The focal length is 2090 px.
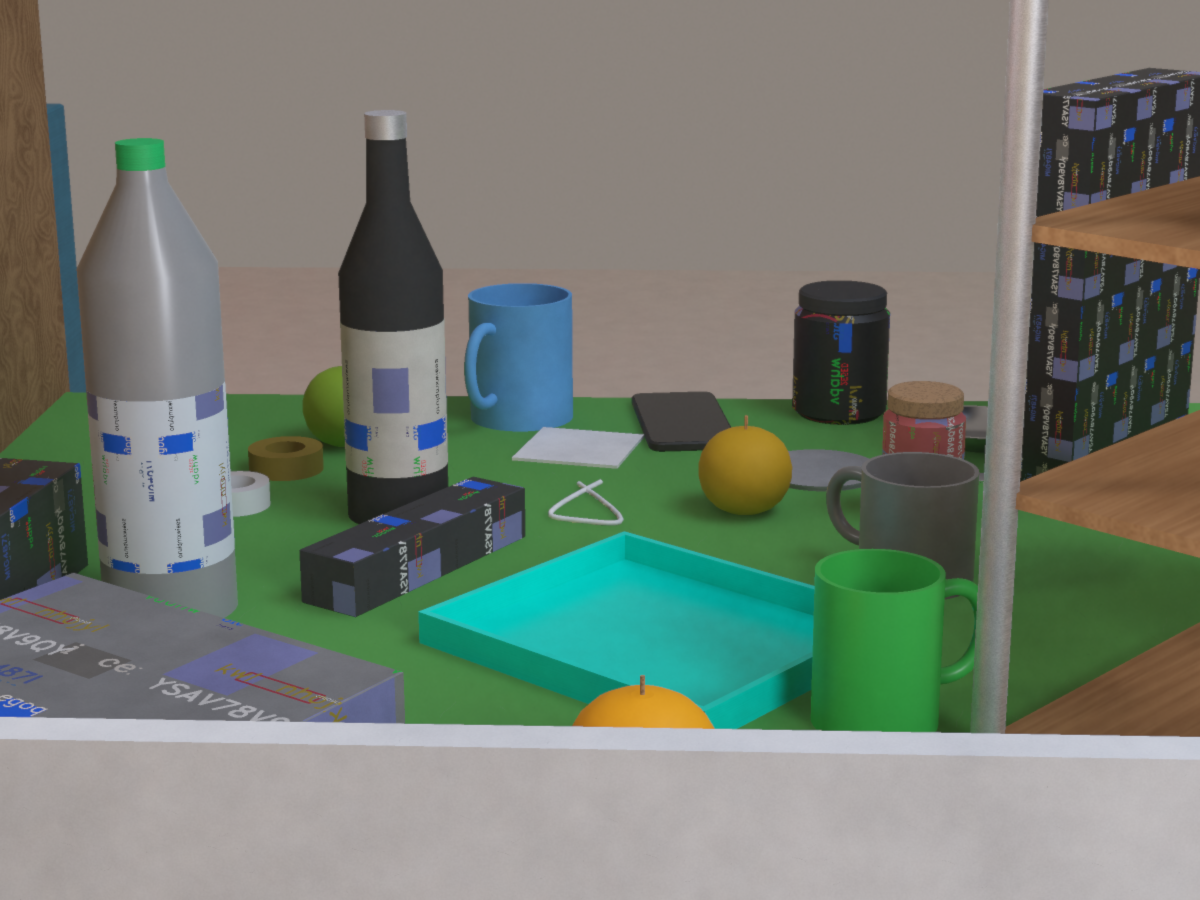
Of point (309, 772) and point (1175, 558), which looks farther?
point (1175, 558)

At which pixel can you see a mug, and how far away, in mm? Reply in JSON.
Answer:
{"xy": [913, 509], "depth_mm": 1383}

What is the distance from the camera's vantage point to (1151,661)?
128.0cm

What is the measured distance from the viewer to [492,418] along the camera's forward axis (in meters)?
1.784

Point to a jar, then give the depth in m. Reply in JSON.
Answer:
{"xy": [841, 352], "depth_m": 1.771}

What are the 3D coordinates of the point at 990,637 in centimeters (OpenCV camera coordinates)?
(21.5, 10.3, 115.1)

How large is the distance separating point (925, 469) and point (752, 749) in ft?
2.242

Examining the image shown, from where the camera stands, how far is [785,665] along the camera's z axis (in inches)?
48.99

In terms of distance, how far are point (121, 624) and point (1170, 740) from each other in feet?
2.105

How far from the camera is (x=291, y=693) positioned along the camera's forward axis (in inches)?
43.93

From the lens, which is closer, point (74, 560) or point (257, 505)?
point (74, 560)

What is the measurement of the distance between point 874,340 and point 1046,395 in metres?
0.214

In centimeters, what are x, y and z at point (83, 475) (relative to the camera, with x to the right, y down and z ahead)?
(-41.2, 2.0, 166.8)

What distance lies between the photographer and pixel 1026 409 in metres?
1.613

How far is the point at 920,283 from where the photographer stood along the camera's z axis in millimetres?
5697

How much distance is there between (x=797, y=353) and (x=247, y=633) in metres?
0.733

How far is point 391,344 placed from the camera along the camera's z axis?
150.0cm

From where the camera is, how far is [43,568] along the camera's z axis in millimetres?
1405

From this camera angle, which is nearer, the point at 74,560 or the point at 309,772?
the point at 309,772
